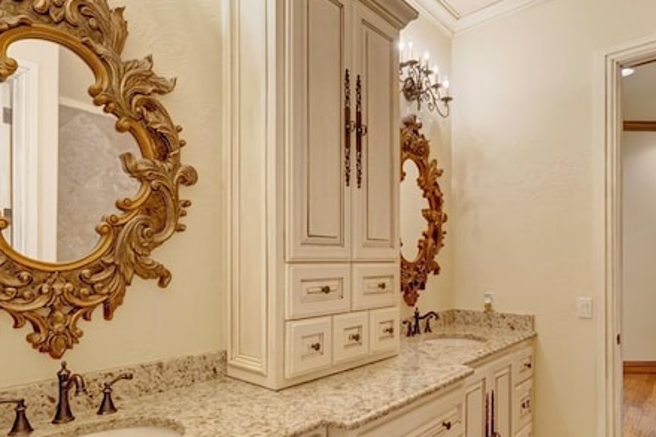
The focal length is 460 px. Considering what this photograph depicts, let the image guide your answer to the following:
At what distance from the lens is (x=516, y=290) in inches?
108

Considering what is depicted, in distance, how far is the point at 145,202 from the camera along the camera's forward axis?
1.50m

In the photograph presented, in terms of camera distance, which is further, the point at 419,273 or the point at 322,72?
the point at 419,273

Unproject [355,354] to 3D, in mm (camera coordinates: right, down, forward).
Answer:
(110, 546, 1780)

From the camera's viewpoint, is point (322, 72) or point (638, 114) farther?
point (638, 114)

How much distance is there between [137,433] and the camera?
1250 millimetres

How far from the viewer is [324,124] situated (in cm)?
173

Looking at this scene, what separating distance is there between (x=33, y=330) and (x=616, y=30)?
9.83ft

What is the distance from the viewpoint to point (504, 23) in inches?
116

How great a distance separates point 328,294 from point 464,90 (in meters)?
2.02

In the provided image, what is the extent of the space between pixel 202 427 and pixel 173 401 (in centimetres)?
27

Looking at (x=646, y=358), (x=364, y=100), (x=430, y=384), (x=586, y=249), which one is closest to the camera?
(x=430, y=384)

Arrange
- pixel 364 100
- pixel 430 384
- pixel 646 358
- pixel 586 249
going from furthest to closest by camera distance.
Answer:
pixel 646 358, pixel 586 249, pixel 364 100, pixel 430 384

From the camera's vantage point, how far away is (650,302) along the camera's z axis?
16.1ft

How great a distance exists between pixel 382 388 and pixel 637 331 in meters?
4.68

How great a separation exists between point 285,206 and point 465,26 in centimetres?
223

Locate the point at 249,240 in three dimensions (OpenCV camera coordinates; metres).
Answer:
(-0.28, 0.09, 1.64)

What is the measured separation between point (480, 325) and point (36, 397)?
7.91 ft

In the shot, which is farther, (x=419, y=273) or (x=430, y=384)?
(x=419, y=273)

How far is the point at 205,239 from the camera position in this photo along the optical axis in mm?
1678

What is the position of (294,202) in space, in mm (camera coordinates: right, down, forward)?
(-116, -52, 1581)

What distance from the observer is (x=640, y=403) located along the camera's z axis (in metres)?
3.87

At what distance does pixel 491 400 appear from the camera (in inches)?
84.0
